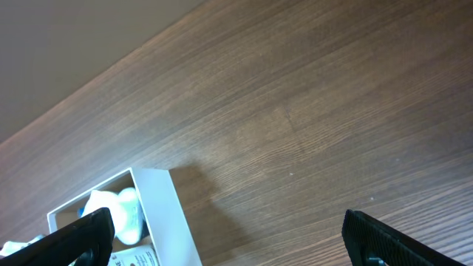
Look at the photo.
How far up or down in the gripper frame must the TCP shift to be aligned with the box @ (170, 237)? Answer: Down: 22.7 cm
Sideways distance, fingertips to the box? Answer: Left: 9.9 cm
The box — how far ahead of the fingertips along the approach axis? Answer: 19.2 cm
